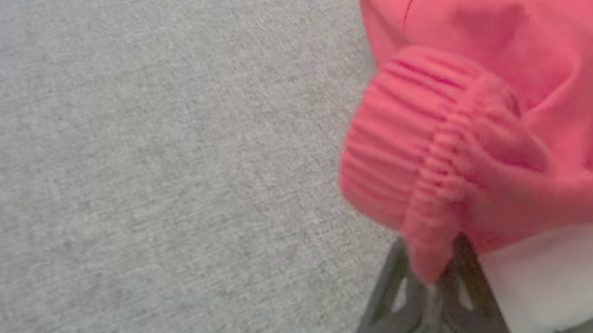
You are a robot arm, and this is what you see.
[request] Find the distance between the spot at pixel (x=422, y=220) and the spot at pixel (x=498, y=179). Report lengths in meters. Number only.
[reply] 0.014
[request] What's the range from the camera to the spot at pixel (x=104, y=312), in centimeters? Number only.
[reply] 12.1
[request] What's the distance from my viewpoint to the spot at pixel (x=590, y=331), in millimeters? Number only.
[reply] 101
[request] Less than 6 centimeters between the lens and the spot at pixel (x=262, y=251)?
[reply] nope
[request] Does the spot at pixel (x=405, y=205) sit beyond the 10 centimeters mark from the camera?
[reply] nope
